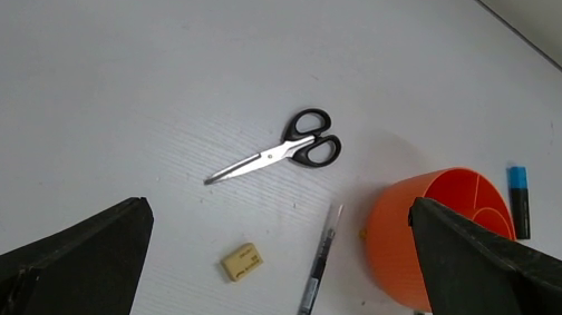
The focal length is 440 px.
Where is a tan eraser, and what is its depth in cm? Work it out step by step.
Pixel: (245, 258)
Edges: (227, 272), (257, 251)
Span in pixels = sqrt((257 - 227)^2 + (272 - 251)^2) = 37 px
Physical span: about 3.3 cm
Distance from the camera = focal length * physical span / span in pixels = 440 * 3.3 / 37 = 39.2 cm
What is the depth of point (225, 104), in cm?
43.0
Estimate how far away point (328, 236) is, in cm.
45.6
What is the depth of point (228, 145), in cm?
42.3
